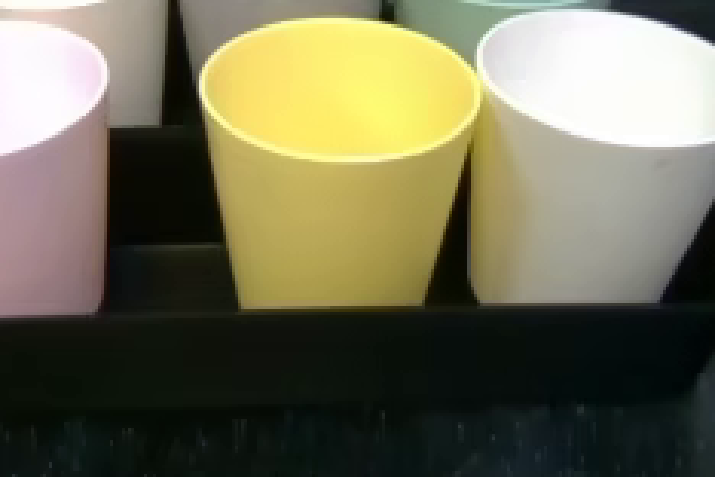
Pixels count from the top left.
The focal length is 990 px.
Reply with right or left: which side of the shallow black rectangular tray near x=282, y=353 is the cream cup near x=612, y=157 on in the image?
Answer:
right
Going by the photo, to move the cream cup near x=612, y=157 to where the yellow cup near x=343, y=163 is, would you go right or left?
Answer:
left
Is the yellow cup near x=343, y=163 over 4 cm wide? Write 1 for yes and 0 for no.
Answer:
1
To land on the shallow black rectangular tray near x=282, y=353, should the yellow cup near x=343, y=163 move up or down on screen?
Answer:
down
